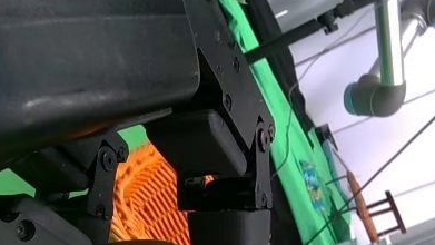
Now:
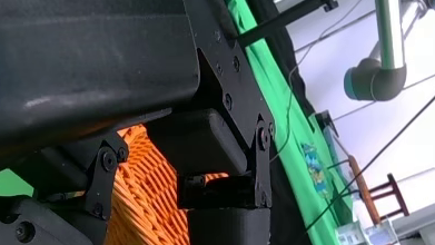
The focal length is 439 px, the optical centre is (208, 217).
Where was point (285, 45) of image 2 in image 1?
[286, 61]
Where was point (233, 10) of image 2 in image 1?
[234, 29]
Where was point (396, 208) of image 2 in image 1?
[393, 225]
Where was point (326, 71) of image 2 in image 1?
[326, 86]
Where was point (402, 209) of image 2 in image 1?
[399, 226]
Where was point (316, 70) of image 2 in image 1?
[316, 85]
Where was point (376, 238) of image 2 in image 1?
out of view
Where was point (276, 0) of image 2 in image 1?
[277, 15]
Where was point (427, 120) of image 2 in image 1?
[426, 135]
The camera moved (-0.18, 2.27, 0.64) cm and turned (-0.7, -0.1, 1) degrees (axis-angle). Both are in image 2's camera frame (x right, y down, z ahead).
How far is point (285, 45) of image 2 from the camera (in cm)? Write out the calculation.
Same point in image 1: (286, 61)
Lens distortion: small
With the camera's turn undone = (286, 61) rotated by (0.7, 0.1, -1) degrees = (284, 54)
Parallax in y = 54 - 45 = 9 px, too small to triangulate
Depth by eye ≈ 117.1 cm
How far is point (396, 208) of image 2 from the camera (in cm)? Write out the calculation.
Same point in image 1: (393, 225)
Lens distortion: small
With the camera's turn undone = (393, 225) rotated by (0.7, 0.1, -1) degrees = (394, 216)
Parallax in y = 216 - 208 = 8 px, too small to triangulate
Depth by eye ≈ 122.3 cm
